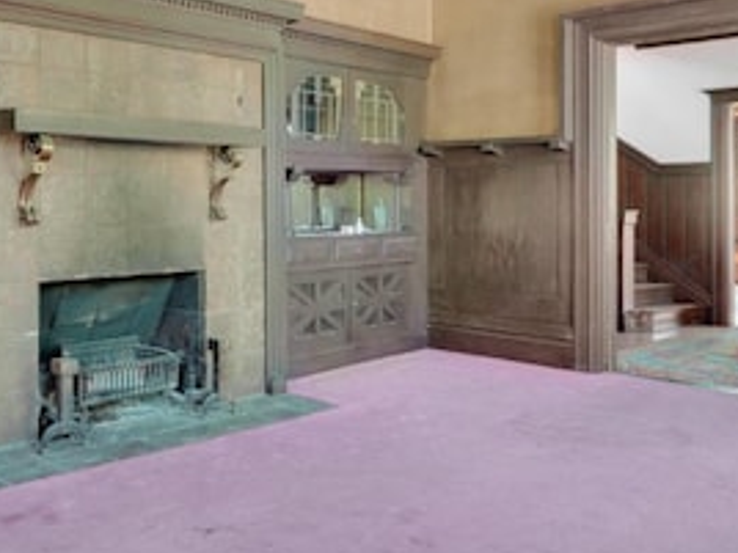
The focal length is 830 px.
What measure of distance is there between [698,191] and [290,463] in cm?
677

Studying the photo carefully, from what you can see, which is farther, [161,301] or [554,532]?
[161,301]

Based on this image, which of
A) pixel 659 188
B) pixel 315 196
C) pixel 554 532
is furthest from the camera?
pixel 659 188

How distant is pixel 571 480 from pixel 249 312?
7.07 ft

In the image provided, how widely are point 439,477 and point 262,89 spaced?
2.63 m

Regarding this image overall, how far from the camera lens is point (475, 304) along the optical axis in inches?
276

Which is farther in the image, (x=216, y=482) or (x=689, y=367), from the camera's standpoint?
(x=689, y=367)

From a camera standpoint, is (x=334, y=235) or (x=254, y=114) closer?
(x=254, y=114)

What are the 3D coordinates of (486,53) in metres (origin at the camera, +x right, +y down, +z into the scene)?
(0.91, -1.83, 6.80)

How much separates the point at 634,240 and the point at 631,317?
1403 mm

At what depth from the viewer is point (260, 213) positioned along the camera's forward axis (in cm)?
530

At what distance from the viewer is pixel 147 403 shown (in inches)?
190

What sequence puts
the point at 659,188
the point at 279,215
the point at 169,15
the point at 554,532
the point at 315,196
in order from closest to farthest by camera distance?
the point at 554,532
the point at 169,15
the point at 279,215
the point at 315,196
the point at 659,188

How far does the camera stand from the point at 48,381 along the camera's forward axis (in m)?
4.30

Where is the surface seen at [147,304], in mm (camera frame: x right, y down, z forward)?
(-1369, 165, 4947)

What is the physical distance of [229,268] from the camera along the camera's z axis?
16.8 feet

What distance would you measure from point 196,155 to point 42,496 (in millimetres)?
2212

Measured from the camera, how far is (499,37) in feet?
22.1

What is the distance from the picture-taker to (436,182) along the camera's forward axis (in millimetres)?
7133

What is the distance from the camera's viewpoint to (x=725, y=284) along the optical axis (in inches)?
362

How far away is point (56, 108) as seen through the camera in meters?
4.07

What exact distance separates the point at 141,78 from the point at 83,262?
3.62ft

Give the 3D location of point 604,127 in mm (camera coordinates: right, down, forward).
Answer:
(1670, -1116, 6347)
